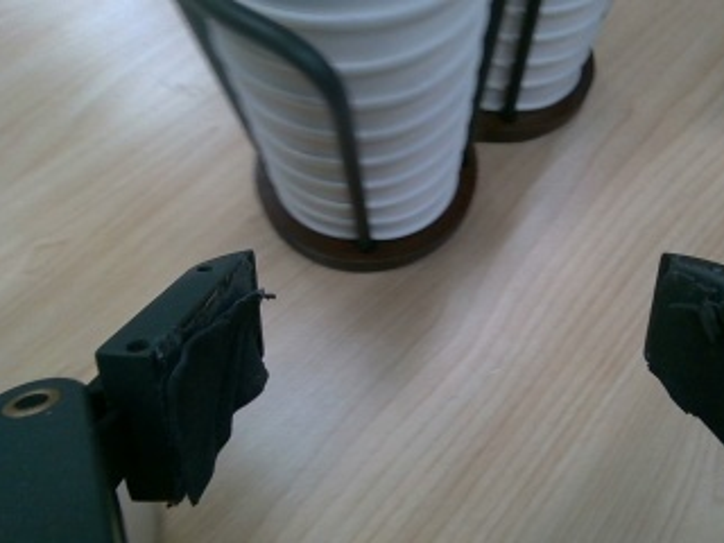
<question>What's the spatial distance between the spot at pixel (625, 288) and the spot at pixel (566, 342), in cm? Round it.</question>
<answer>I'd say 4 cm.</answer>
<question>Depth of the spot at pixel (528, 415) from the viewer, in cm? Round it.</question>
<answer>19 cm or so.</answer>
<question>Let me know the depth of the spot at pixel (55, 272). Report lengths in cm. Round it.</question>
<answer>Approximately 23 cm.</answer>
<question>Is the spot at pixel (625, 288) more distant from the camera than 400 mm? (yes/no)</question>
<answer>no</answer>
